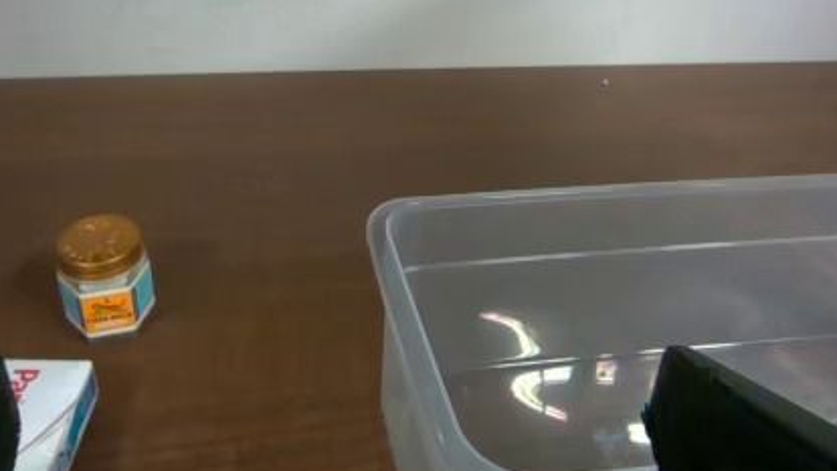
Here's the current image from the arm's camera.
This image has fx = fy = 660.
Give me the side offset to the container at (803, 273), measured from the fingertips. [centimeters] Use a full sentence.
Lining my fingers up with the container at (803, 273) takes a sideways move of 23.5 centimeters to the right.

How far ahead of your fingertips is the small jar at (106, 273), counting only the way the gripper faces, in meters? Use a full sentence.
For the fingertips to be even with the small jar at (106, 273), the arm must advance 0.178 meters.

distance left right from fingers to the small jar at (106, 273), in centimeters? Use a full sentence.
The lateral shift required before the jaws line up with the small jar at (106, 273) is 10.9 centimeters to the left.

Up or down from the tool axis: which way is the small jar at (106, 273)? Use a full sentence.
To aim directly at the small jar at (106, 273), the end effector must shift, in its own frame, down.

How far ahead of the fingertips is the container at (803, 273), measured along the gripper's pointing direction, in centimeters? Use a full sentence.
The approach-axis offset between the TCP and the container at (803, 273) is 20.0 centimeters.

